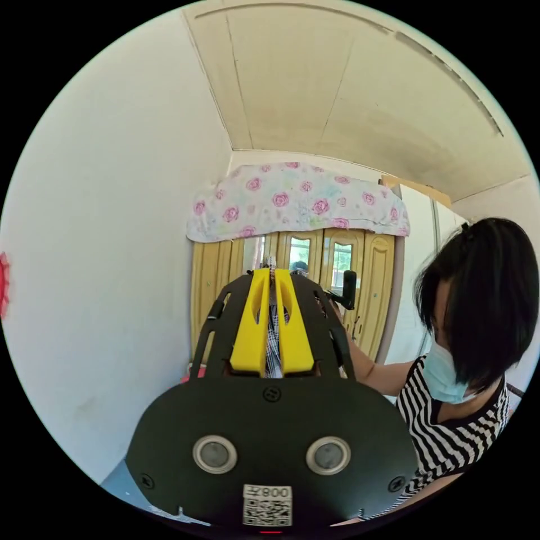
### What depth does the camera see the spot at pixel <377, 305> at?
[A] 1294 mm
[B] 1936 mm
[A]

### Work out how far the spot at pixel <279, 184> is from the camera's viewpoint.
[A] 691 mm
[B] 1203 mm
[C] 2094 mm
[B]

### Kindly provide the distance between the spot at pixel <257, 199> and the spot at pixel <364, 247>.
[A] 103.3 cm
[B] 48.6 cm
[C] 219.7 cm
[A]

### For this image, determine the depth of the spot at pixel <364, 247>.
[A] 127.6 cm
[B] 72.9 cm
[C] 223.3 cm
[A]

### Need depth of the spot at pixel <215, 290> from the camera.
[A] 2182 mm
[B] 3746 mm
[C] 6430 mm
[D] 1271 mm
[D]

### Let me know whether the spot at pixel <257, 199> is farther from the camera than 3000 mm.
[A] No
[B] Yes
[A]

